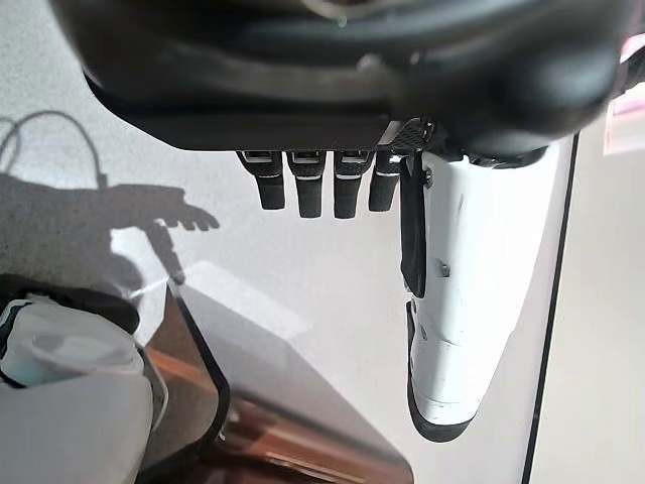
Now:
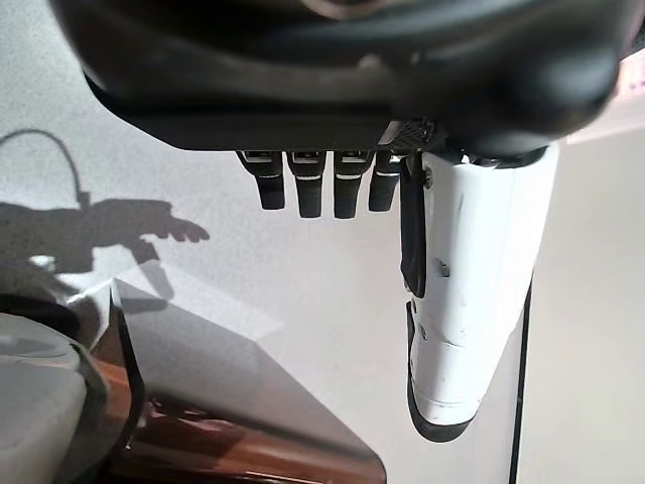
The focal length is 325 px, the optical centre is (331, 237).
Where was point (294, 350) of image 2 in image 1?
[321, 349]
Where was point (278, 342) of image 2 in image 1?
[306, 341]
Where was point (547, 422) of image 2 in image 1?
[561, 437]
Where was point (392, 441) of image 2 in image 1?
[406, 442]
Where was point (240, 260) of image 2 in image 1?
[277, 264]
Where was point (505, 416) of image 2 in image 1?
[518, 427]
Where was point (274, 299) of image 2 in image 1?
[305, 301]
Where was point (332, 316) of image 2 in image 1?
[356, 319]
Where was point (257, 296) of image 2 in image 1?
[290, 298]
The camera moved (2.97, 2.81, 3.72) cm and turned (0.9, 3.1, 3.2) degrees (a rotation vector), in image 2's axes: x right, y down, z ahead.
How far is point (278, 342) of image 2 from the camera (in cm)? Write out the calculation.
Same point in image 1: (306, 341)
Lens distortion: small
Without the rotation = (306, 341) rotated by (-0.9, -3.1, -3.2) degrees = (294, 349)
Shift in x = 294 - 278 = 16 px
Pixels from centre = 294 - 331 = -37 px
Depth = (focal length * move right - pixels from centre * move ahead) / shift = (325 * 2.97 - (-37) * 3.72) / 16 = (965.25 - (-137.64)) / 16 = 1102.89 / 16 = 68.9 cm
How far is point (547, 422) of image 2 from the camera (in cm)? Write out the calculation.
Same point in image 1: (561, 437)
Lens distortion: small
Without the rotation = (561, 437) rotated by (-0.9, -3.1, -3.2) degrees = (548, 424)
Shift in y = 424 - 422 = 2 px, too small to triangulate
Estimated depth ~ 134.9 cm
